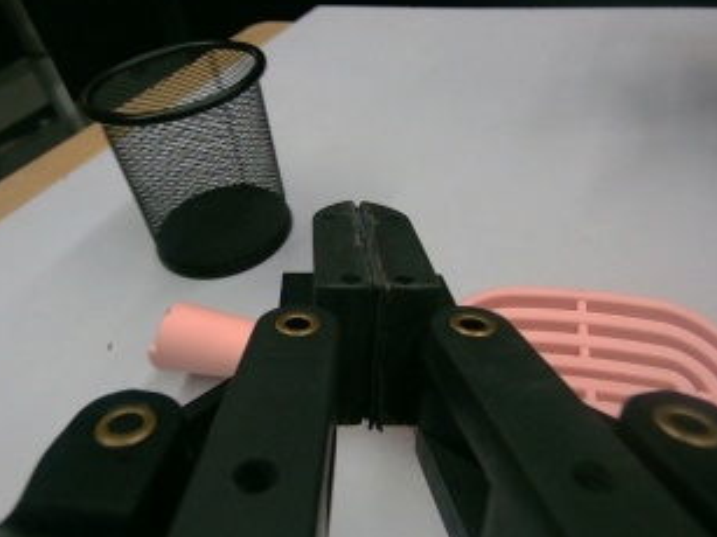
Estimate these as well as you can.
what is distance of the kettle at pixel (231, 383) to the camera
kettle not visible
